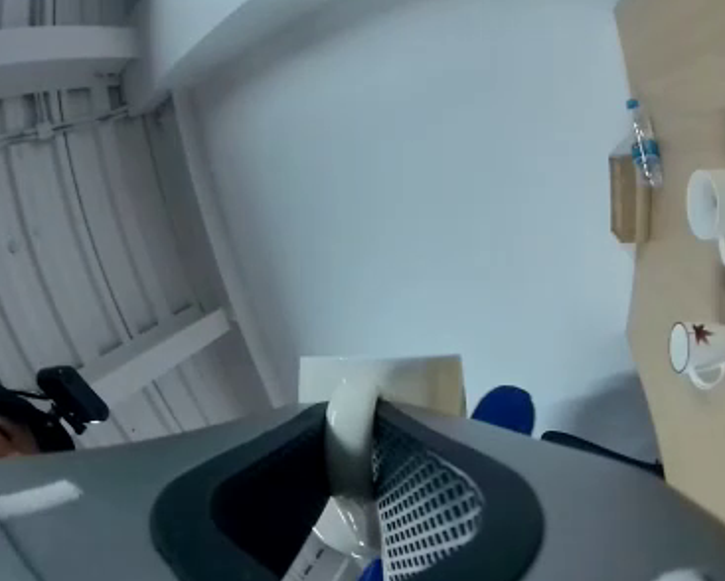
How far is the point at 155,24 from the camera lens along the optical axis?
0.86 metres

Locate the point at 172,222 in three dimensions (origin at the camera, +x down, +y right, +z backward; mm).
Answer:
(-386, -1134, -1565)

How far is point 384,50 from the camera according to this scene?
76.7 centimetres

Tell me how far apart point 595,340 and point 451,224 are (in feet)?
2.11

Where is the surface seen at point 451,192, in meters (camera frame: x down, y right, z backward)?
(-0.309, 0.286, -0.893)

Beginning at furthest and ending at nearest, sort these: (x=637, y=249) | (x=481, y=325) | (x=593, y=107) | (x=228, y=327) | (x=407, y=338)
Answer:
(x=228, y=327) → (x=407, y=338) → (x=481, y=325) → (x=637, y=249) → (x=593, y=107)

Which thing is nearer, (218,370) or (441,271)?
(441,271)

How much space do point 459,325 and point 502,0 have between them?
106.9 centimetres

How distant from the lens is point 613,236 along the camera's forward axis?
0.72 meters

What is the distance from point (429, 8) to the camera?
0.65 metres

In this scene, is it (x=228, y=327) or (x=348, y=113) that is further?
(x=228, y=327)

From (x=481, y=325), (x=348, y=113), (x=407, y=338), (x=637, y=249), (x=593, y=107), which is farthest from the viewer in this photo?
(x=407, y=338)

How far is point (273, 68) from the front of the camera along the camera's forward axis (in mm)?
961

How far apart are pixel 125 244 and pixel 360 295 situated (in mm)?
1334

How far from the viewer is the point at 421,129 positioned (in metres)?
0.84

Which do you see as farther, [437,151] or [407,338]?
[407,338]

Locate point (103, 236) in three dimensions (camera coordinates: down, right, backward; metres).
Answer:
(-0.256, -1.382, -1.270)

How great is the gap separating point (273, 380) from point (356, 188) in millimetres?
1351

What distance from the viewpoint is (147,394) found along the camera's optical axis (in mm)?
1514

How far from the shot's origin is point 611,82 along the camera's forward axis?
535mm

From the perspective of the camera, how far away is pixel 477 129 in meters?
0.77

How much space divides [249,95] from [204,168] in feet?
1.60

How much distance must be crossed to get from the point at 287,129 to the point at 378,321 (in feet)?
2.88
